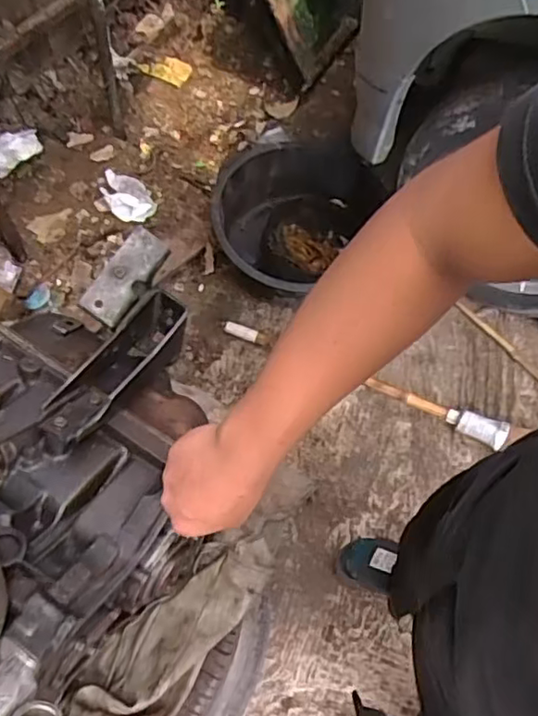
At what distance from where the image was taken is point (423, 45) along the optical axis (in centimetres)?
118.7

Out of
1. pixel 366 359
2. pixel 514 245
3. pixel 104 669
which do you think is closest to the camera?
pixel 514 245

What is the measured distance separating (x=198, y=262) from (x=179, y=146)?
0.40m

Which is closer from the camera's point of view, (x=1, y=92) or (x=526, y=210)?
(x=526, y=210)

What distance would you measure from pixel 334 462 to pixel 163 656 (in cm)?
78.1

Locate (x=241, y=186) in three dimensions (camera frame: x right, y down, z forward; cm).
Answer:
(-6.9, -42.8, 156.0)

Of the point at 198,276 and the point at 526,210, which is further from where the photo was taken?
the point at 198,276

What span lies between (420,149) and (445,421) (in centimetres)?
59.8

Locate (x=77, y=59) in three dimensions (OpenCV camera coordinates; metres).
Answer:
(-0.497, -0.773, 1.631)

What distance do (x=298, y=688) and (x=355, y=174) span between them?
119.4 centimetres

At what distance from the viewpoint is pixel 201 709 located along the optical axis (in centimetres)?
71.5

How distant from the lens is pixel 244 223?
160.9cm

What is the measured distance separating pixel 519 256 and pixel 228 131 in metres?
1.57

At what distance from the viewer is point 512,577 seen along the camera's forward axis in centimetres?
32.3

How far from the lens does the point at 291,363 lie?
427 mm

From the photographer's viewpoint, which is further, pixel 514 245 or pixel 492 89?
pixel 492 89

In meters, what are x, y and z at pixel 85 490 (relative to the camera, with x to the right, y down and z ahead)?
(-0.183, 0.132, 0.614)

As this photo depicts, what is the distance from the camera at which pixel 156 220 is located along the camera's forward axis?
5.420ft

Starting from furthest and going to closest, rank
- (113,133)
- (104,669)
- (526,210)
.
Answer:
1. (113,133)
2. (104,669)
3. (526,210)

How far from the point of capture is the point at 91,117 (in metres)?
1.67

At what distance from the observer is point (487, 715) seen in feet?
1.04

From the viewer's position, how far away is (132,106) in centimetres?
170.3

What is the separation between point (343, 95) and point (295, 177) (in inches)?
18.35
